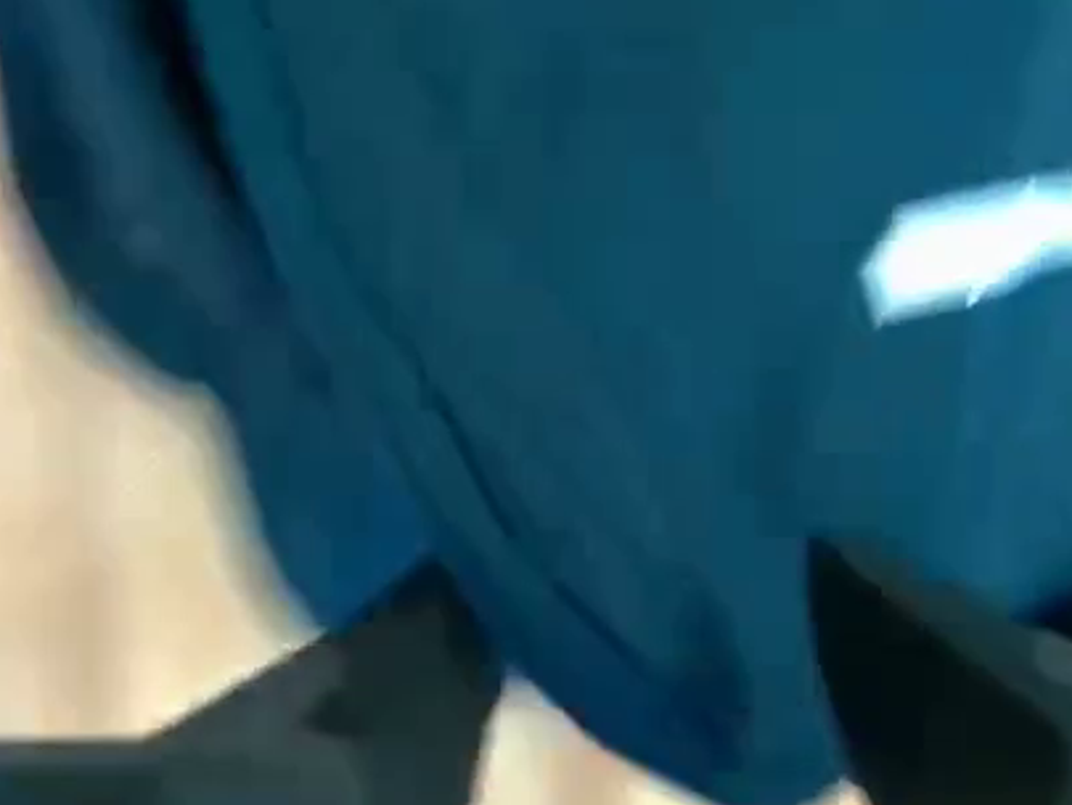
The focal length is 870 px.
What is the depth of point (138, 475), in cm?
19.6
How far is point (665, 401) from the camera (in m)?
0.20
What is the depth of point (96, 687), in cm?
19.1
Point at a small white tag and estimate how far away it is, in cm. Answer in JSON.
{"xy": [975, 239], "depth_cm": 23.0}
